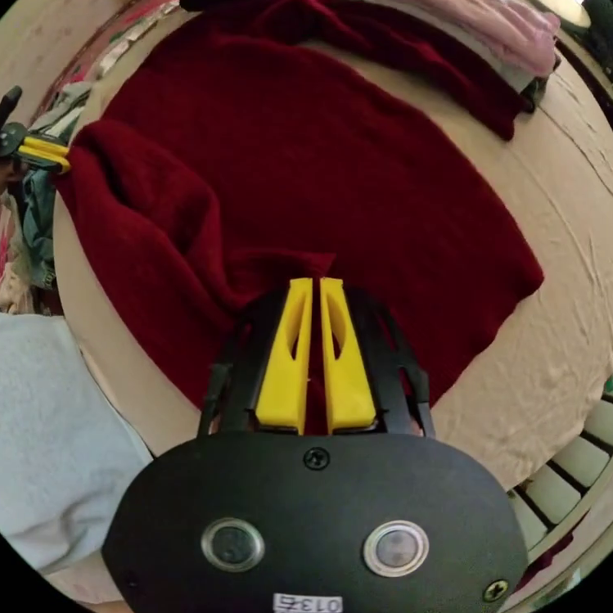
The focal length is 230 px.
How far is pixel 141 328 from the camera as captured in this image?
230 mm

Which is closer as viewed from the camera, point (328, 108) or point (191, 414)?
point (328, 108)

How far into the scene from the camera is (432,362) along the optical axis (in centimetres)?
20.9

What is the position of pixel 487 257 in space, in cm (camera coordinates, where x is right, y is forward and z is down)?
(19.0, 19.0, -4.7)

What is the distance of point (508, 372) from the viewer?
20.9 cm

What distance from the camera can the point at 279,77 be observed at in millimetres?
183

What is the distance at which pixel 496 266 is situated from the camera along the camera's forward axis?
0.621 ft

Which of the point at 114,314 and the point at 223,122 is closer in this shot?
the point at 223,122

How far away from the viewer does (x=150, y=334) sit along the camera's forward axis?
0.753 feet

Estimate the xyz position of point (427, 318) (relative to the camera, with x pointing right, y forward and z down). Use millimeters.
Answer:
(118, 206, 14)

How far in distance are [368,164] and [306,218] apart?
0.282 feet

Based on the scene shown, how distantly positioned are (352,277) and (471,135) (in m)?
0.24

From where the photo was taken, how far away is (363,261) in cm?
20.7

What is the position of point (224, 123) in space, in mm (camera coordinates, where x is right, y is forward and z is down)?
(-100, 205, -211)

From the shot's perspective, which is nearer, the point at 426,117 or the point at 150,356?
the point at 426,117

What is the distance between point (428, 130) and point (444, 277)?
0.536 ft

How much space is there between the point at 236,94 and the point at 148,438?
1.644 ft

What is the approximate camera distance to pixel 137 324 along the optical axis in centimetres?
23.0

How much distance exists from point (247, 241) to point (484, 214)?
0.835 feet

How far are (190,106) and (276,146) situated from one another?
6.06 inches

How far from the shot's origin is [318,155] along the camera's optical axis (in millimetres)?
200
